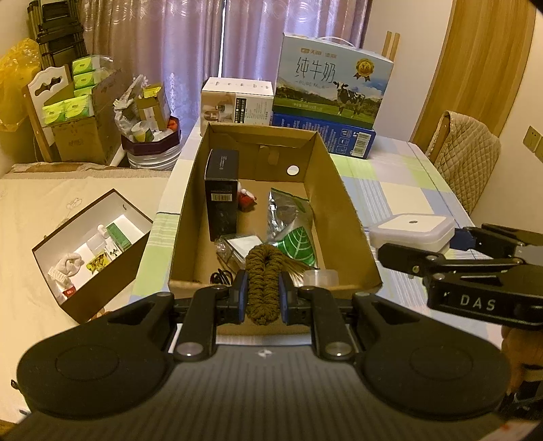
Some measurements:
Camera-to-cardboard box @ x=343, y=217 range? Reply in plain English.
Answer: 34 centimetres.
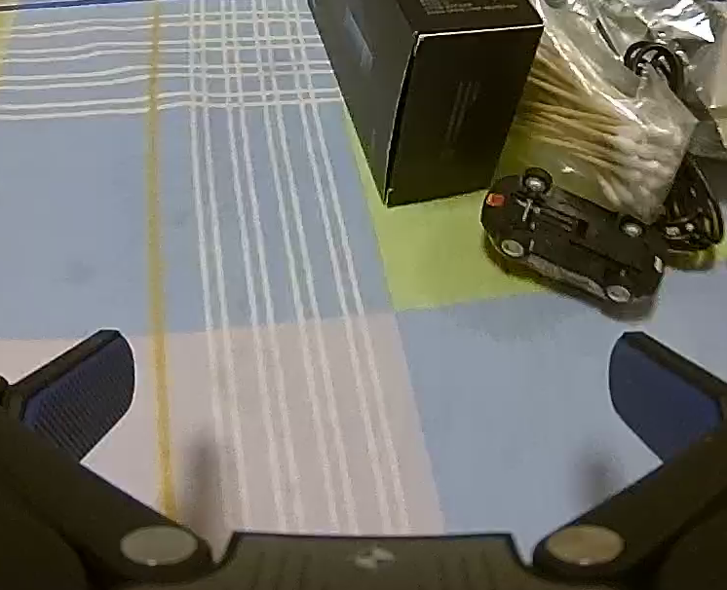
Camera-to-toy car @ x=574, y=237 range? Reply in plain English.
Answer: 24 centimetres.
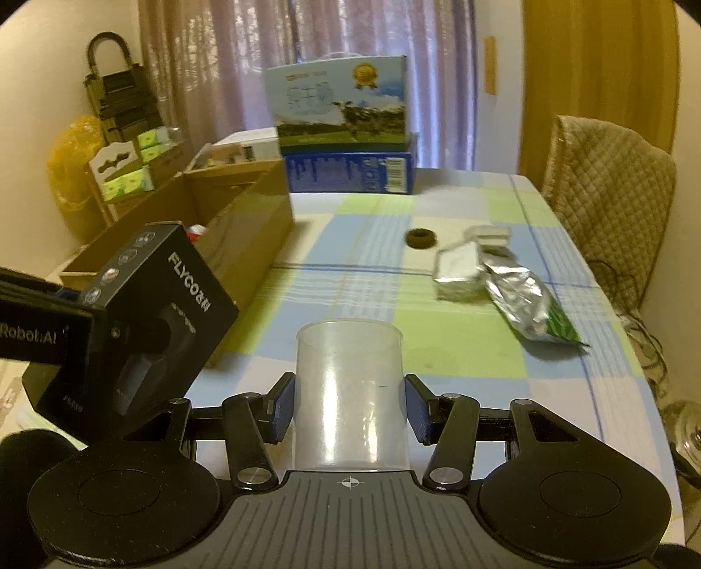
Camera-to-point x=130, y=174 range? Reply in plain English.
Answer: 103 centimetres.
